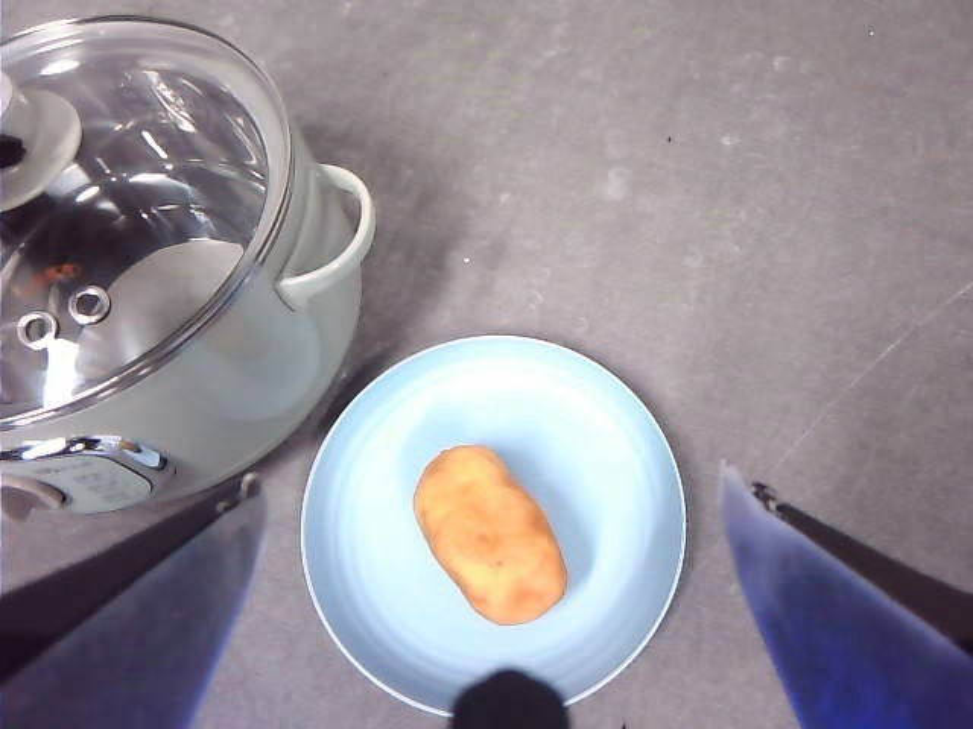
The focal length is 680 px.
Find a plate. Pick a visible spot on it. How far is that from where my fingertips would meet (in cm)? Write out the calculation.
Where the fingertips would meet: pixel (497, 494), depth ≈ 13.4 cm
Plate: pixel (608, 441), depth ≈ 38.3 cm
Forward = object depth − fingertip depth = 38.3 − 13.4 = 24.9 cm
Right of the fingertips ≈ 6.2 cm
Down from the fingertips ≈ 1.8 cm
Total distance = √(forward² + right² + down²) = √(24.9² + 6.2² + 1.8²) = 25.7 cm
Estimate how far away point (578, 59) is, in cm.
51.9
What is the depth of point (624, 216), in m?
0.455
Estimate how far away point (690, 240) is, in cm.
44.2
